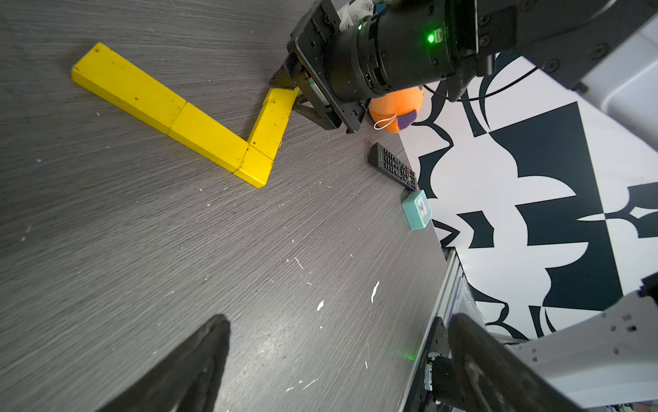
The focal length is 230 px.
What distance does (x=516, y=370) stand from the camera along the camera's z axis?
0.067 metres

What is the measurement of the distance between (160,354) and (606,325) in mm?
386

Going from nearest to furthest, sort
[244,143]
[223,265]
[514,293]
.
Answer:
[223,265]
[244,143]
[514,293]

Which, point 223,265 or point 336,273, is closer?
point 223,265

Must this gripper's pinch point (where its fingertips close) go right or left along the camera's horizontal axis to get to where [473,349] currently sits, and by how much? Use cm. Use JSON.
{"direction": "right", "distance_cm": 4.9}

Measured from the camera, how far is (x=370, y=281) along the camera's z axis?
1.178ft

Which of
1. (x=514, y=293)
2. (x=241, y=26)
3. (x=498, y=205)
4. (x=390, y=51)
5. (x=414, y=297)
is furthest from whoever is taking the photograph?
(x=514, y=293)

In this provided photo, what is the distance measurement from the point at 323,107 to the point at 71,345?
0.236 meters

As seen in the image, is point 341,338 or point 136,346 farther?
point 341,338

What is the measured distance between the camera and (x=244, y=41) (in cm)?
27.6

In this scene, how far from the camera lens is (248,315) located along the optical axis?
0.710ft

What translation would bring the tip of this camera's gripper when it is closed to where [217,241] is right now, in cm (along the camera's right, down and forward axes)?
(-10.7, -1.4, 11.4)

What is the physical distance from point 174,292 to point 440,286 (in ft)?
1.752

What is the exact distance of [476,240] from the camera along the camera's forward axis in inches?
23.16

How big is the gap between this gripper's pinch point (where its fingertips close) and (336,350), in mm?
225

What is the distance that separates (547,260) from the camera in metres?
0.516

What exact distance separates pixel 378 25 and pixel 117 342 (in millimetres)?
261

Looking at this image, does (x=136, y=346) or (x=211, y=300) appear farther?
(x=211, y=300)

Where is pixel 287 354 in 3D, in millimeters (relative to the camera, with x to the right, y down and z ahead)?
(-49, 150, 237)

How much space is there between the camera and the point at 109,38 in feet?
0.596

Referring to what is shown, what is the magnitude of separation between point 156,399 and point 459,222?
25.58 inches

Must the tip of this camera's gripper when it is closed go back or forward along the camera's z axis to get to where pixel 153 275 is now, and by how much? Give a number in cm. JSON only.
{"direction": "forward", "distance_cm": 7.7}

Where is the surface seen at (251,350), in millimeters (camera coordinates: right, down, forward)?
(-77, 131, 212)

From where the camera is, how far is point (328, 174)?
336 millimetres

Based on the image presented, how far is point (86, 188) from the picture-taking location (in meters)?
0.157

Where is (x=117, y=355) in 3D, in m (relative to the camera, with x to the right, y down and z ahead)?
(-0.144, 0.097, 0.152)

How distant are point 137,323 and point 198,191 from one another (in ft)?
0.329
